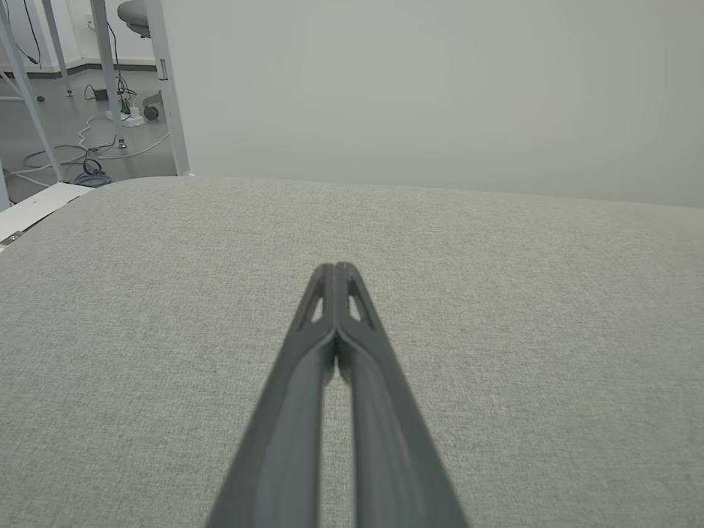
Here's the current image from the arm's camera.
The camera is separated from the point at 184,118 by 0.658 m.
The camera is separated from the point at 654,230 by 0.423 m.
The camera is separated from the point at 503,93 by 0.609 m.
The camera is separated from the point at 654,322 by 0.294 m.
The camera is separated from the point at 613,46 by 0.559 m.
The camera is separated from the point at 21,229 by 0.646 m.
